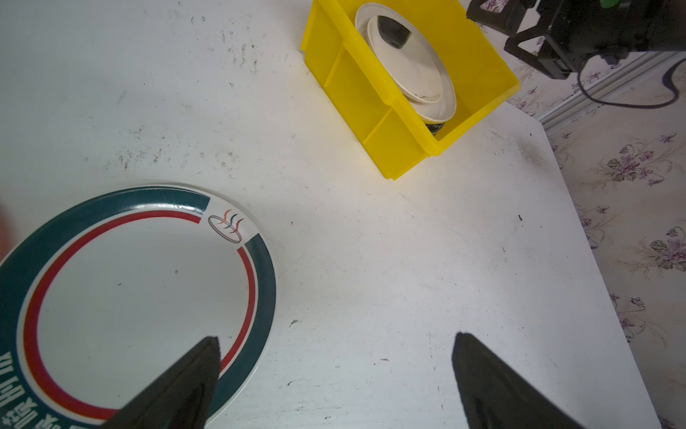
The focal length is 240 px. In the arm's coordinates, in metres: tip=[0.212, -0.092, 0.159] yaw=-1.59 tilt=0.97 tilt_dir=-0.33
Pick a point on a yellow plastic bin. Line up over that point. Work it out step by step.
Yellow plastic bin: at (396, 139)
Going straight down, the gripper lands at: (270, 341)
Offset right in the image ~ 0.124 m
Offset up in the image ~ 0.211 m
Image right, in the arm's axes = (cos(yaw), sin(yaw)) = (cos(-1.59), sin(-1.59)) = (-0.019, -1.000)
Image up, in the arm's axes = (-sin(yaw), cos(yaw)) = (1.000, -0.019)
Move = offset right * image right + offset up * image up = 0.124 * (-0.019, -1.000) + 0.211 * (1.000, -0.019) = (0.209, -0.128) m
Goal = tip + move = (0.212, -0.092) + (0.209, -0.128) = (0.421, -0.220) m
Distance to move = sqrt(0.209**2 + (-0.128)**2) = 0.245 m
Already lined up (within 0.02 m)? 0.245 >= 0.02, so no
